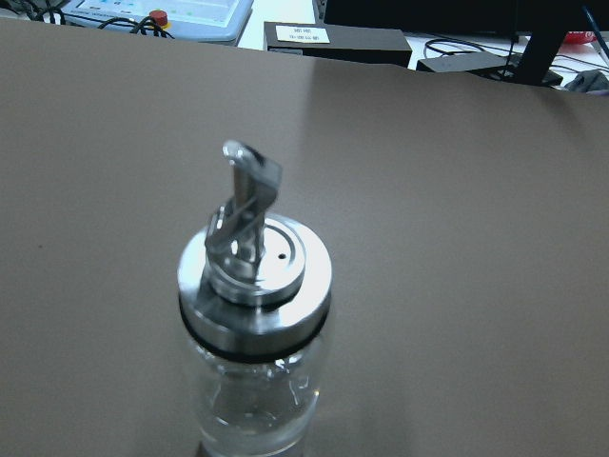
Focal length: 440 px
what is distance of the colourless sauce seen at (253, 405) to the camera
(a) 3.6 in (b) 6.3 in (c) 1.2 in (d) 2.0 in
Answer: b
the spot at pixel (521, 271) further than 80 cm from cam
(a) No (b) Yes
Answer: a
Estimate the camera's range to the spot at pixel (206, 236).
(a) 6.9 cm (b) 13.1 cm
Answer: b
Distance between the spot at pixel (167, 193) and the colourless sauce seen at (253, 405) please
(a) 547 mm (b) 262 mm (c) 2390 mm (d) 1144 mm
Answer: b
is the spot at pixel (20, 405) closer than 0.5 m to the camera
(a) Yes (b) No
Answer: a
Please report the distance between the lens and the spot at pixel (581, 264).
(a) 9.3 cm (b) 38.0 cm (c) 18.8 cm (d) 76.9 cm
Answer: b
